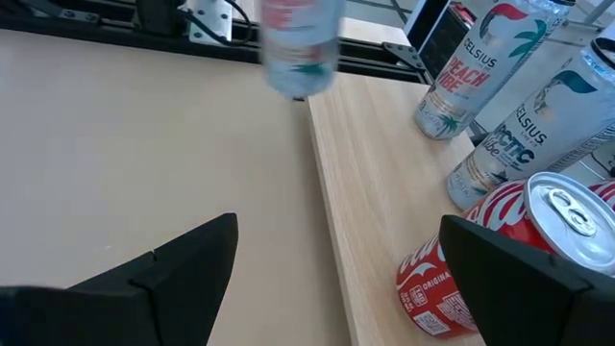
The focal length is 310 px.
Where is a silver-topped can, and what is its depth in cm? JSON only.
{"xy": [560, 124], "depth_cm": 20.8}
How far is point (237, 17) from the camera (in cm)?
43.7
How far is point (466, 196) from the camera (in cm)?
29.0
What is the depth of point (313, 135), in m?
0.311
